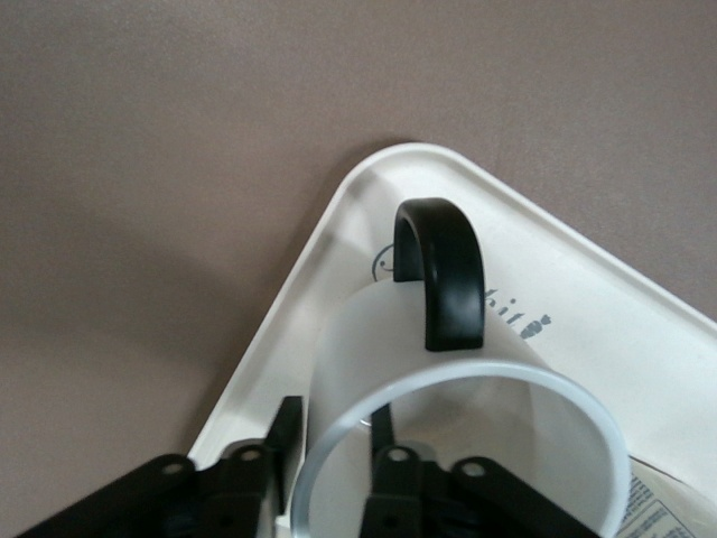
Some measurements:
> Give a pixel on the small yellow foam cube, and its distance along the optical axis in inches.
not in this picture
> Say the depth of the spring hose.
not in this picture
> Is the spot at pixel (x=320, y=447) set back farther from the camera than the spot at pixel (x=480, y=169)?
no
